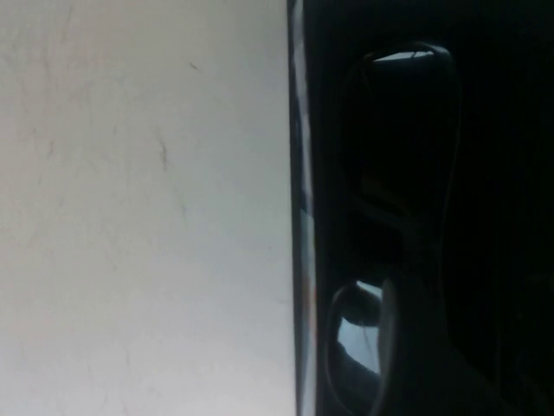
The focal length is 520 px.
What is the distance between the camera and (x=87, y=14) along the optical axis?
0.649ft

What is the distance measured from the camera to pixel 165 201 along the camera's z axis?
0.679ft

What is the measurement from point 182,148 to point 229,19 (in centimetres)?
5.2

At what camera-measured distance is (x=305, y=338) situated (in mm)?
213

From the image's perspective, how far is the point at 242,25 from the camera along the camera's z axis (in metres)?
0.202

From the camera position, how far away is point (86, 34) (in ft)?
0.651

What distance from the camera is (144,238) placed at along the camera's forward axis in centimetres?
20.8

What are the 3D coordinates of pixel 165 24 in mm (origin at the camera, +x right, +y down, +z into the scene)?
(-41, -74, 200)

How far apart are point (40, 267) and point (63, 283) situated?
11 millimetres

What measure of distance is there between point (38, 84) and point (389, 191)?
137 millimetres

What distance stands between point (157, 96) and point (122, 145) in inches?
0.91

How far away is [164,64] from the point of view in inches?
7.93

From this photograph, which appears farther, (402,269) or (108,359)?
(108,359)

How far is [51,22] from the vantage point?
0.197 m

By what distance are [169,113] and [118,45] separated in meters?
0.031

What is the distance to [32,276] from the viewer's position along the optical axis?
20.7 centimetres

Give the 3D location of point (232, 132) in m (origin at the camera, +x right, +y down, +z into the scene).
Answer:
(-0.017, -0.034, 0.206)

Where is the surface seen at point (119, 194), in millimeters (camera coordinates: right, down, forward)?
(-61, -10, 205)

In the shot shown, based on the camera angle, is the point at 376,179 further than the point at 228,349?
No

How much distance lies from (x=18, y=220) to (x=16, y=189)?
12 mm
